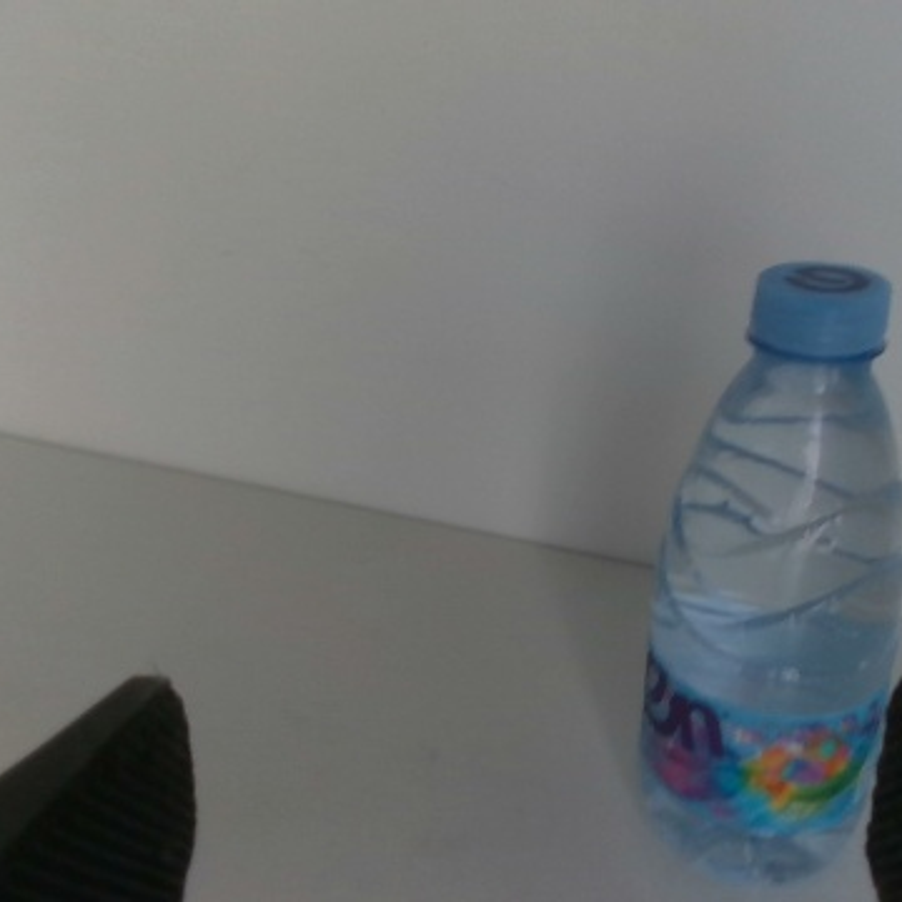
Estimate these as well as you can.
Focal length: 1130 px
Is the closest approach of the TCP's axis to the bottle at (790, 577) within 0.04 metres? nope
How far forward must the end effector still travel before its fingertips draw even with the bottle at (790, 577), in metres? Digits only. 0.158
